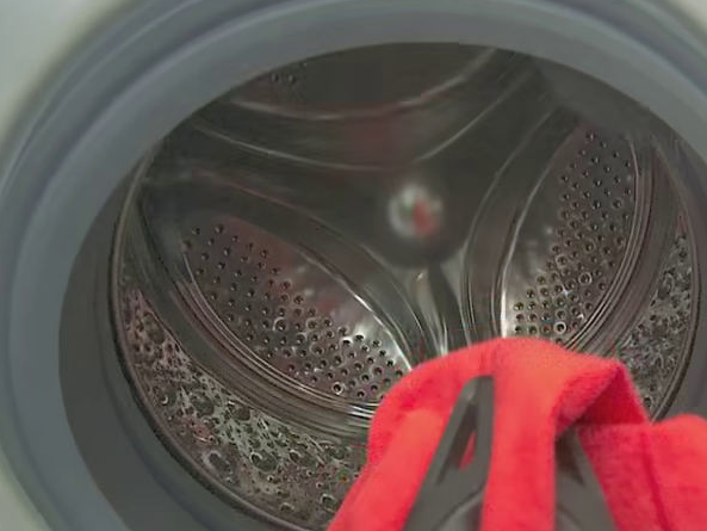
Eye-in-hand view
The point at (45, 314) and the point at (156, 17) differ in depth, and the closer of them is the point at (156, 17).
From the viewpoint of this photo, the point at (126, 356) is 30.8 centimetres away.
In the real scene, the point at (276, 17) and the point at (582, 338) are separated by 42.7 centimetres, point to point.
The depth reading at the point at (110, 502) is 24.6 centimetres.
